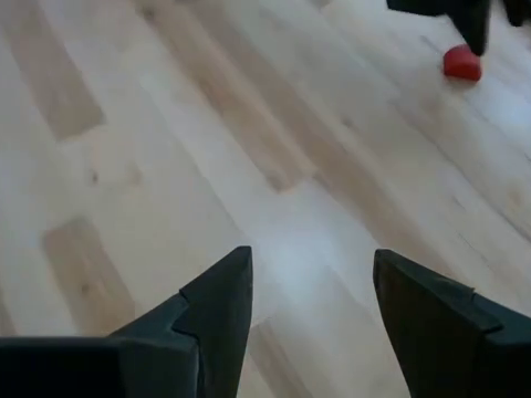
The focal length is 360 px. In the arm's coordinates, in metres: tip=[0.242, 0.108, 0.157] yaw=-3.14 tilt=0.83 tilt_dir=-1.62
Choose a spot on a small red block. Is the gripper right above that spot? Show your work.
Small red block: pixel (461, 61)
Spot straight below the gripper: (284, 332)
Gap right in the image ≈ 0.184 m
Gap up in the image ≈ 0.268 m
Image right, in the arm's axes = (cos(yaw), sin(yaw)) = (cos(-3.14), sin(-3.14)) = (-1.000, -0.002)
Image up, in the arm's axes = (-sin(yaw), cos(yaw)) = (0.002, -1.000)
Move = gap right × image right + gap up × image up = 0.184 × (-1.000, -0.002) + 0.268 × (0.002, -1.000) = (-0.183, -0.268) m
New position = tip + move = (0.242, 0.108) + (-0.183, -0.268) = (0.059, -0.160) m
Length of the move = √((-0.183)² + (-0.268)²) = 0.325 m
Lined up (within 0.02 m)? 0.325 ≥ 0.02, so no
